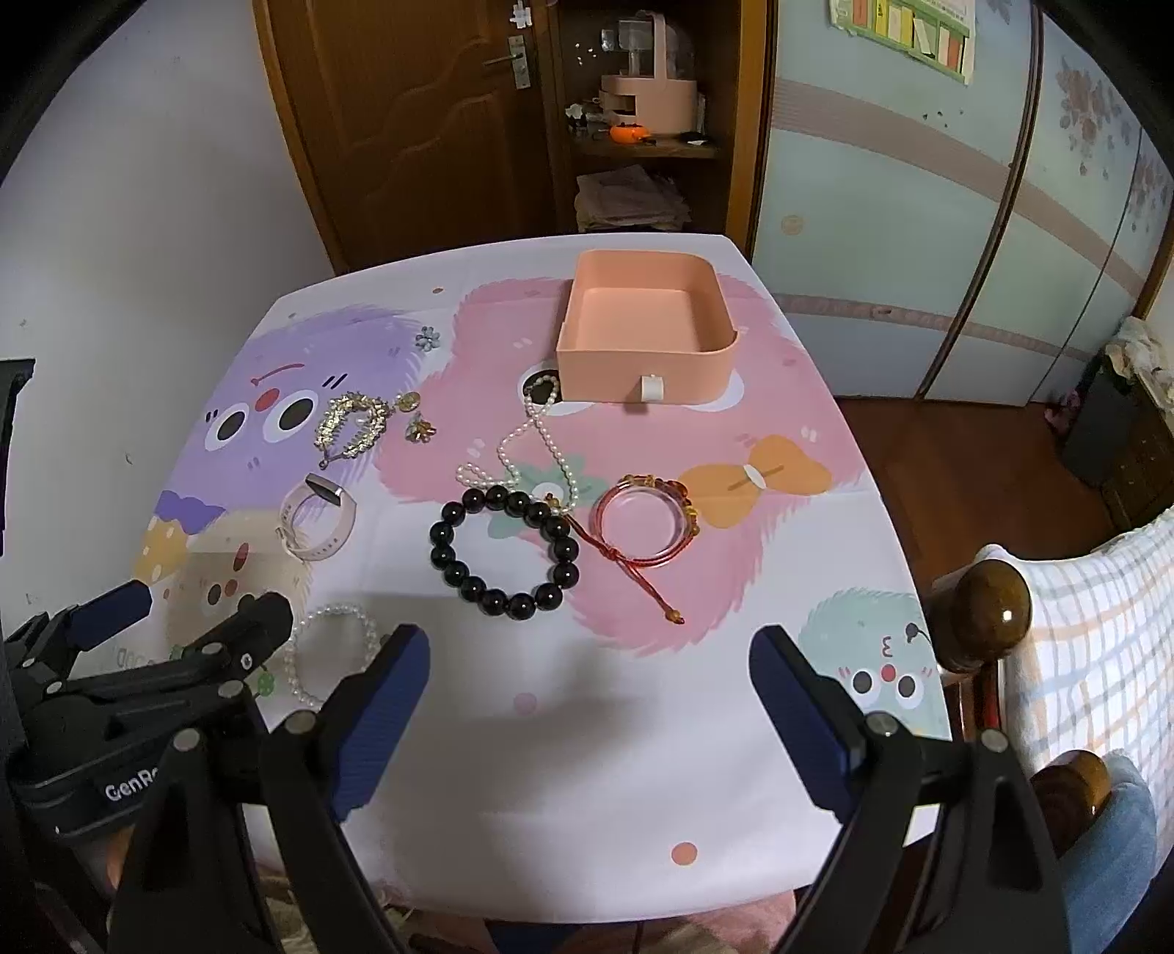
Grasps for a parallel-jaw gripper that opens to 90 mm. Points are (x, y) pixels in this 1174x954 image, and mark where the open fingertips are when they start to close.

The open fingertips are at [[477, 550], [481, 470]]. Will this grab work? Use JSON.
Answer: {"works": true}

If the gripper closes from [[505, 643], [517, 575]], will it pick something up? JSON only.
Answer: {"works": true}

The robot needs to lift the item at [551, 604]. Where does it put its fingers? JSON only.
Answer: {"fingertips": [[465, 616], [484, 487]]}

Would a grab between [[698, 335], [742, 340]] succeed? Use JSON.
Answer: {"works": true}

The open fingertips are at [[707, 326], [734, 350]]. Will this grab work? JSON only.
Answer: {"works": false, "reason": "finger_hits_object"}

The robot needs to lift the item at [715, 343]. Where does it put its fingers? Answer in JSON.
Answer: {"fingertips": [[693, 328], [740, 325]]}

